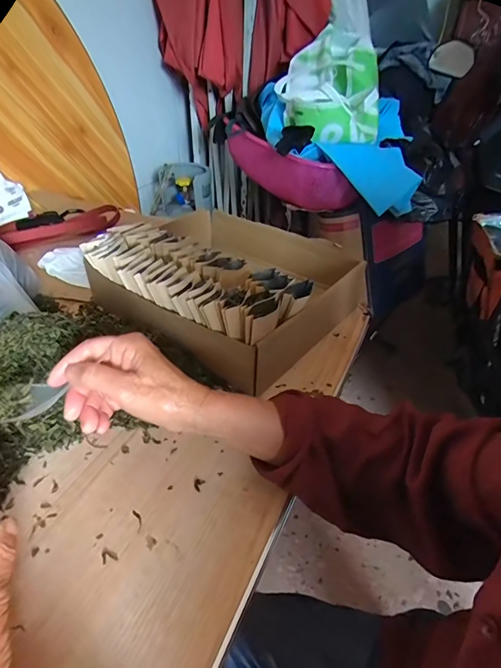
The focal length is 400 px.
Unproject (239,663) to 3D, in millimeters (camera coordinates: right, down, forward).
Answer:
(-14, 441, 541)

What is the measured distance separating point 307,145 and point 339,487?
100.2 cm

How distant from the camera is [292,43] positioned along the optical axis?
1.369m

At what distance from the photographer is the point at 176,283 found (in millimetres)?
496

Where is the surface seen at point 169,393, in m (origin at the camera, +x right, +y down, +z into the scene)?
(-0.065, 0.048, 0.324)

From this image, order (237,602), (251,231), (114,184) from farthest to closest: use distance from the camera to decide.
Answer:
1. (114,184)
2. (251,231)
3. (237,602)

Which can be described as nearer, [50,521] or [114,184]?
[50,521]

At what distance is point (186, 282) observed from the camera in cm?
48.5

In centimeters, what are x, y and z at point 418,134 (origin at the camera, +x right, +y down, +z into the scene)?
(53.7, -63.9, 129.5)

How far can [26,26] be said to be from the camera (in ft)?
2.926

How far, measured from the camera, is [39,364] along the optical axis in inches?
16.37

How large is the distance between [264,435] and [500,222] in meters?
1.468

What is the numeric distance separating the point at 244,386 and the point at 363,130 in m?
0.972

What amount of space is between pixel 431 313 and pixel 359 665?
1.384m

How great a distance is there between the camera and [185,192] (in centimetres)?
151.8

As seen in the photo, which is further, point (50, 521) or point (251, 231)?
point (251, 231)

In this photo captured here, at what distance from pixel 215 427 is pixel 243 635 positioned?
401 mm

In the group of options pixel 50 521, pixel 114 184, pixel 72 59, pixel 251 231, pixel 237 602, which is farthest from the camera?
pixel 114 184

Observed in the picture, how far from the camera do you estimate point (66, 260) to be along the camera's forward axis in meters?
0.706

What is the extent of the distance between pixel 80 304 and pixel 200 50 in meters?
1.154

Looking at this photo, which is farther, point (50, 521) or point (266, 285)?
point (266, 285)

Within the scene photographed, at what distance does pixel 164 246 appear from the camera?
55.4 centimetres

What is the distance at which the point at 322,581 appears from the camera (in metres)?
1.010
